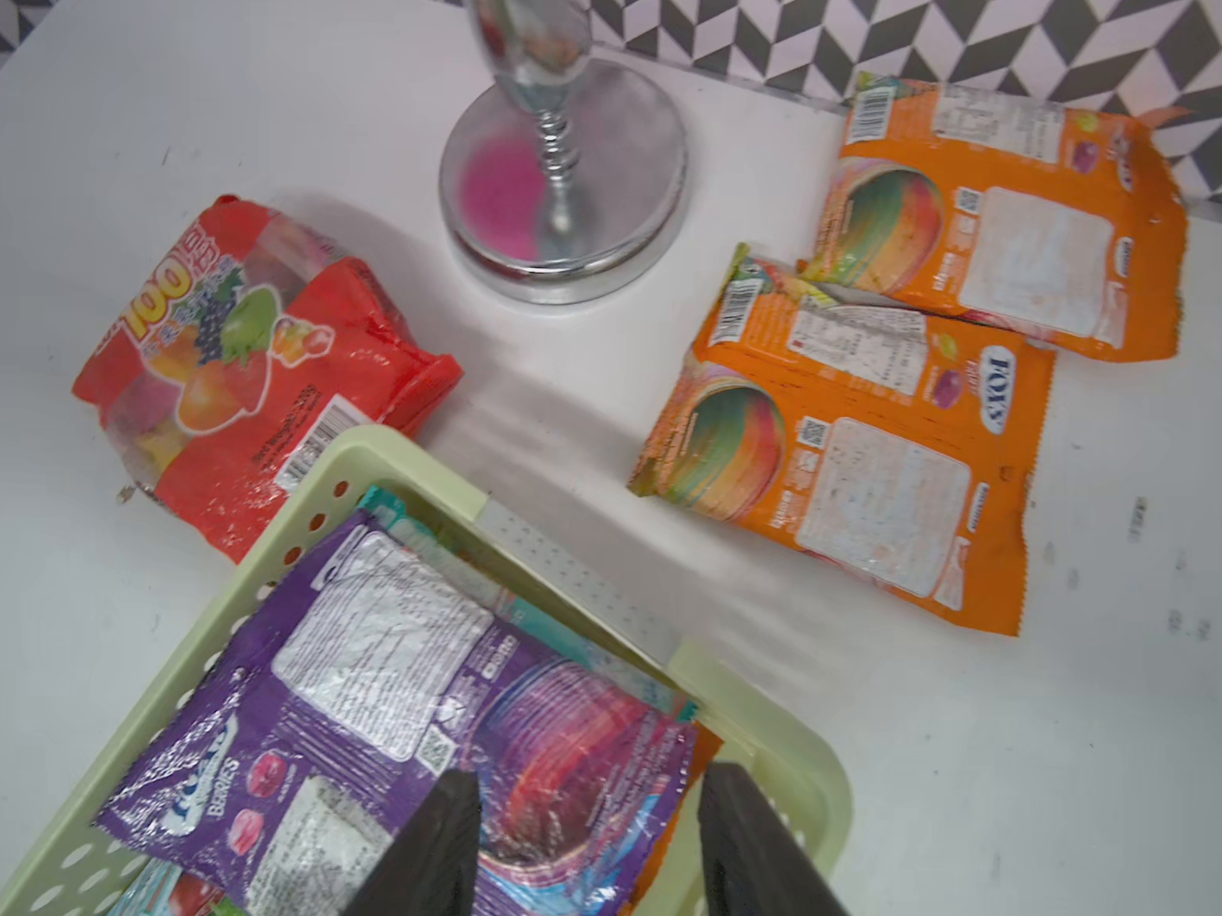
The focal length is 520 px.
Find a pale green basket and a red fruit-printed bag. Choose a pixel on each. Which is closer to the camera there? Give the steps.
Pale green basket: at (75, 871), depth ≈ 20.2 cm
Red fruit-printed bag: at (256, 352), depth ≈ 26.5 cm
Depths: 20.2 < 26.5
Answer: pale green basket
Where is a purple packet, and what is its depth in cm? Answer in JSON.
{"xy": [371, 684], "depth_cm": 18.8}
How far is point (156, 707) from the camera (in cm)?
20.2
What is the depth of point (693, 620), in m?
0.248
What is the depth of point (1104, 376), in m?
0.254
